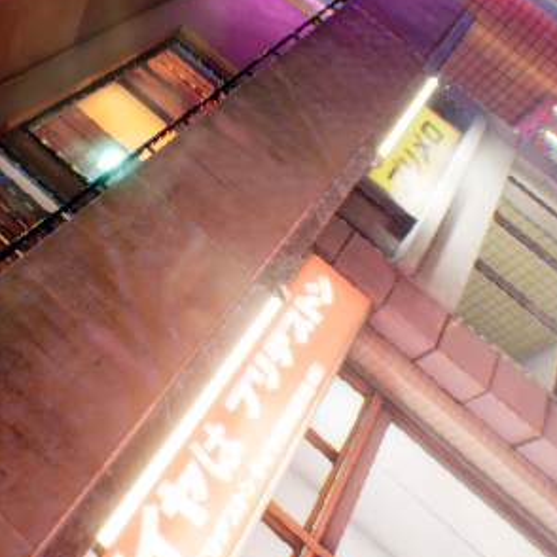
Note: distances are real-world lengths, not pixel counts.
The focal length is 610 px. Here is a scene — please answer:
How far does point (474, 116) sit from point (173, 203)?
19.9ft

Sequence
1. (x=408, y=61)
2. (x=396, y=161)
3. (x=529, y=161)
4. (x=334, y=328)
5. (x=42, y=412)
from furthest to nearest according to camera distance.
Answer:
(x=529, y=161) → (x=396, y=161) → (x=408, y=61) → (x=334, y=328) → (x=42, y=412)

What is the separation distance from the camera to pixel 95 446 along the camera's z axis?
2.88 meters

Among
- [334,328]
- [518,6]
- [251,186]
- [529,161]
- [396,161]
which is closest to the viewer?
[251,186]

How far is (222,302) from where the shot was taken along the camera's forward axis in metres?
3.69

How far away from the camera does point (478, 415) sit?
615 cm

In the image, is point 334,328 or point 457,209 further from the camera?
point 457,209

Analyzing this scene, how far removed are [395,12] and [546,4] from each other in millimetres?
9077

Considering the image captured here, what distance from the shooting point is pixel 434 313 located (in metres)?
6.11

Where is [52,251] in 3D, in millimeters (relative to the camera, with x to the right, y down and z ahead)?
(-1276, -157, 3244)

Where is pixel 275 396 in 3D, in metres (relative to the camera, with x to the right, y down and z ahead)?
(-0.06, 0.88, 4.80)

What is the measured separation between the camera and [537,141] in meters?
10.5

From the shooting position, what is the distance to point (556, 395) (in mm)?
6692

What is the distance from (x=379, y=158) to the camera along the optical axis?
20.2 ft

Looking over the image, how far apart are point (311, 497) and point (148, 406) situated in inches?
231

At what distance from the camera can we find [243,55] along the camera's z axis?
7.46 metres

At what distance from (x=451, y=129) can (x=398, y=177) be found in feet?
5.41

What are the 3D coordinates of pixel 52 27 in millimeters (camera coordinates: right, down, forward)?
(-2167, -2412, 5348)

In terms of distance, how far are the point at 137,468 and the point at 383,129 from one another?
12.7ft

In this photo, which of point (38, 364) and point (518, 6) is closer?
point (38, 364)

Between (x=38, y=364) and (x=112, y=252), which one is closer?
(x=38, y=364)

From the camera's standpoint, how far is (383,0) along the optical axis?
276 inches

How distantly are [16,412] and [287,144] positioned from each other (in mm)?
2933
